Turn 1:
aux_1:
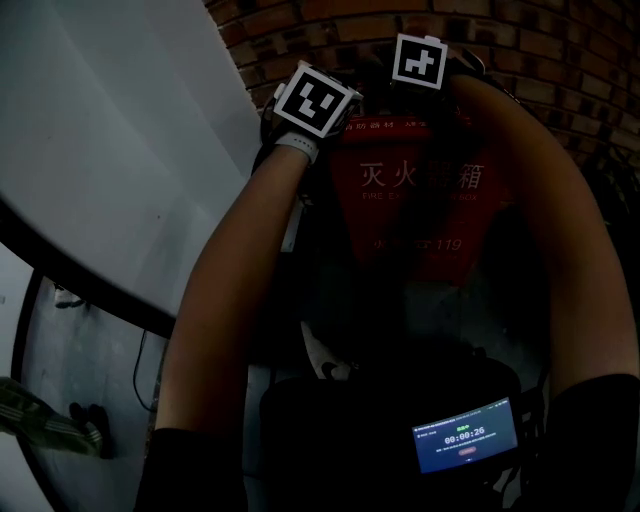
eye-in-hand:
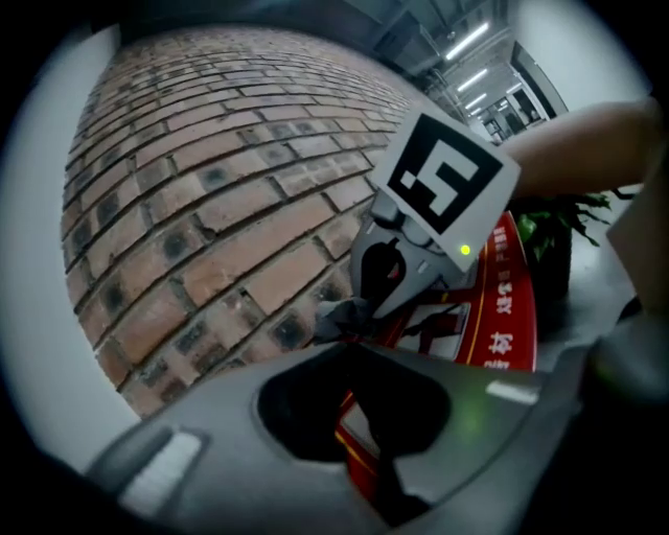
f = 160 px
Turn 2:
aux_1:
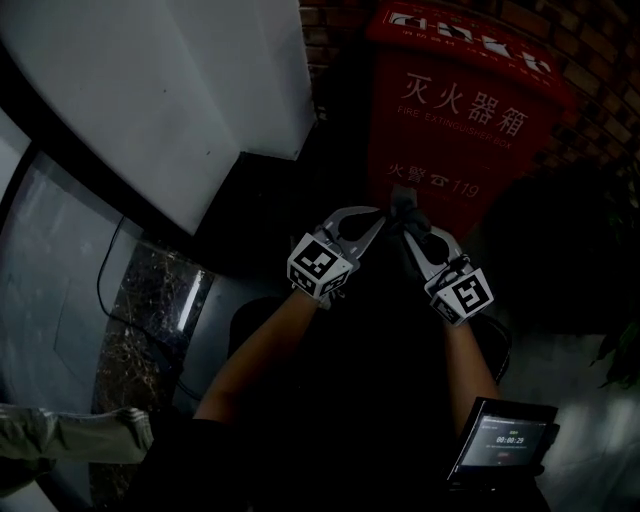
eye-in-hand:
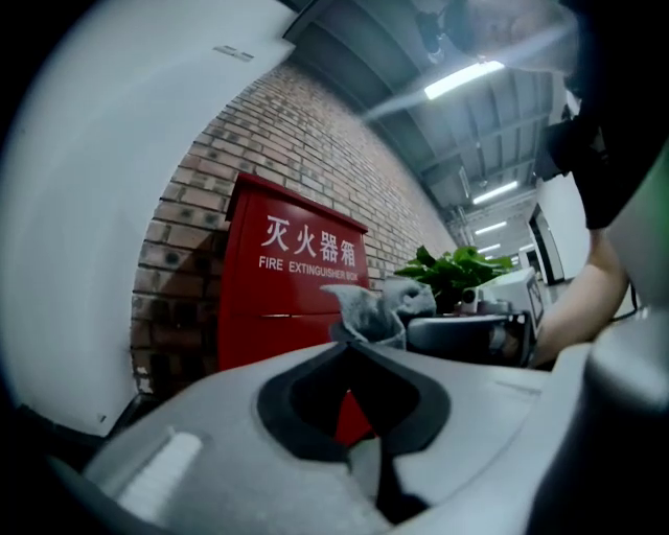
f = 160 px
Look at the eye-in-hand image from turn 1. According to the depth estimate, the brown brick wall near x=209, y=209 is 0.16 m from the camera.
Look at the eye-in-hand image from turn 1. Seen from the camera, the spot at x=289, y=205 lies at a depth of 0.22 m.
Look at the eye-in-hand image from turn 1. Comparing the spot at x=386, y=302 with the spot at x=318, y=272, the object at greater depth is the spot at x=318, y=272.
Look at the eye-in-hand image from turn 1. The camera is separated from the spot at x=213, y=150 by 0.17 m.
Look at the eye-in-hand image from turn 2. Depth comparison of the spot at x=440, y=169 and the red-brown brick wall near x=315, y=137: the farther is the spot at x=440, y=169.
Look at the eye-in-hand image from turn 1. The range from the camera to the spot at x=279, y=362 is 0.07 m.
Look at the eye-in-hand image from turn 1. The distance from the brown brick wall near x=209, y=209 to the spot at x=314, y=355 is 0.22 m.
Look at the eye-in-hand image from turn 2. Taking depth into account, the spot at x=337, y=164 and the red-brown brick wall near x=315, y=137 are 0.21 m apart.
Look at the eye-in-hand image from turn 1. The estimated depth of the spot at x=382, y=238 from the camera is 0.15 m.
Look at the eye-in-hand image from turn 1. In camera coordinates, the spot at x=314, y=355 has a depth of 0.08 m.
